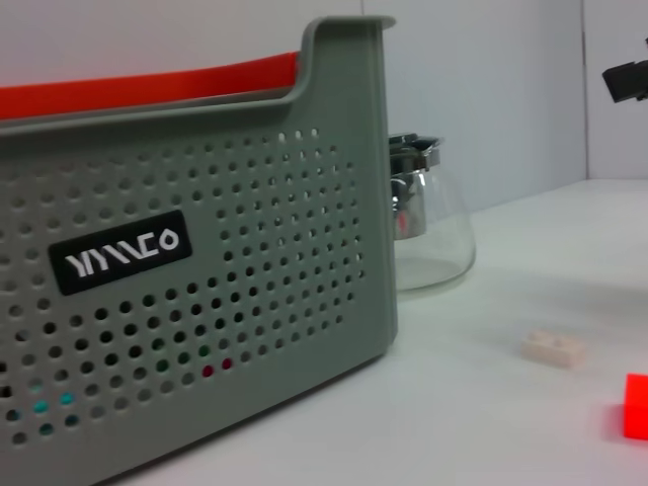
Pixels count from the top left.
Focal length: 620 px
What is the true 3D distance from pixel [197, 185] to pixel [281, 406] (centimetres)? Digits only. 13.1
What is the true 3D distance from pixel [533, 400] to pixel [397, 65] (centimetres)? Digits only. 46.3
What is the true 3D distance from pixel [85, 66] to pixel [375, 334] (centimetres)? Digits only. 32.4
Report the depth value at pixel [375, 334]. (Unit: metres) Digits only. 0.362
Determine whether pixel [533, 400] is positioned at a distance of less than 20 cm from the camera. No.
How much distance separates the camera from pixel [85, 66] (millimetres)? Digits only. 498
